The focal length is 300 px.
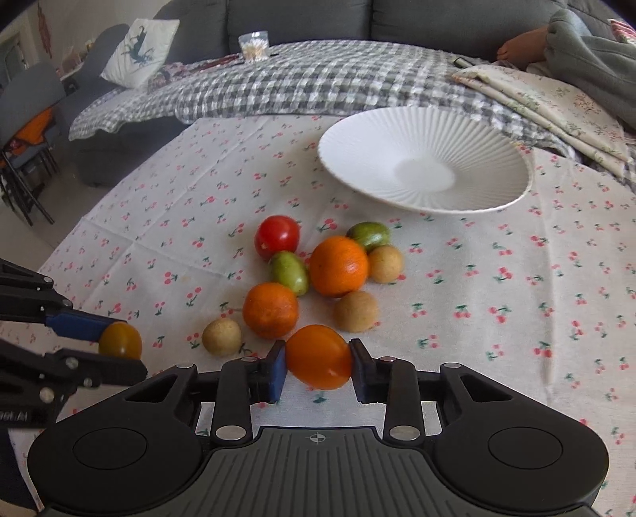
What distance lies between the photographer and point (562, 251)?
0.675ft

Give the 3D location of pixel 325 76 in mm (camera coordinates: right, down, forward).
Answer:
(11, -328, 411)

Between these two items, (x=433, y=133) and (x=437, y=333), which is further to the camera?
(x=433, y=133)

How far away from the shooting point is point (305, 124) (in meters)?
0.408

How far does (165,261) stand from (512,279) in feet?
1.019

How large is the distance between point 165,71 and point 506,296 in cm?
117.7

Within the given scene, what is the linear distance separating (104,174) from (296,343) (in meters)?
1.285

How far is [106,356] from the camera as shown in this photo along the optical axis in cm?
12.3

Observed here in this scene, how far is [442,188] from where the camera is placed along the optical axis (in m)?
0.269

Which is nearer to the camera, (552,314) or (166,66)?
(552,314)

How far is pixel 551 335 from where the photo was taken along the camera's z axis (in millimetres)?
162

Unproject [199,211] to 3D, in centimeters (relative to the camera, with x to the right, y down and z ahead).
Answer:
(-13.4, -7.1, 30.8)

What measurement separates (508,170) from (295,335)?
262 millimetres

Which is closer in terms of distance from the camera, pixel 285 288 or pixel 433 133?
pixel 285 288

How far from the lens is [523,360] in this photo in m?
0.157

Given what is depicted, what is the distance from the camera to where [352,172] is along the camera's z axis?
0.868 feet

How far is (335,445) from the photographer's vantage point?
0.054 metres

